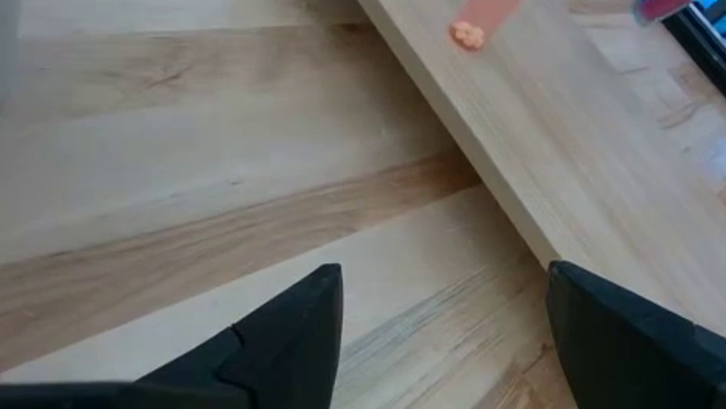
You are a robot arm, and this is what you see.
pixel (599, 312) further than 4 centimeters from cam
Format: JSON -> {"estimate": true}
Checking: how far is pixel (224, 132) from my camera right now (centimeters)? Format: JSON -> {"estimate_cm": 24.1}
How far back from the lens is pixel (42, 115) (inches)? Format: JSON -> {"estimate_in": 8.2}
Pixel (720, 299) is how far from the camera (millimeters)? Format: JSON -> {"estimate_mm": 275}
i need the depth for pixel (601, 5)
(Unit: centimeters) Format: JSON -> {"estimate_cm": 54.9}
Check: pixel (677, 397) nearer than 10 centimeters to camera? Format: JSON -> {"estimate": true}
